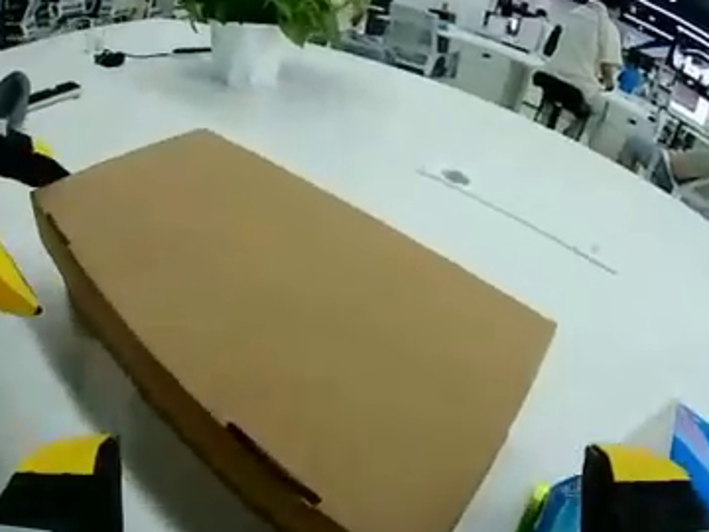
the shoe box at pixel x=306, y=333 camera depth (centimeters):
17.0
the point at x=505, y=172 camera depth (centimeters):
61.4
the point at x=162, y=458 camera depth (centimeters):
19.7
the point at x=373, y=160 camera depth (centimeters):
54.1
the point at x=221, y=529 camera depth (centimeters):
17.5
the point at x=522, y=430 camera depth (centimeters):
25.7
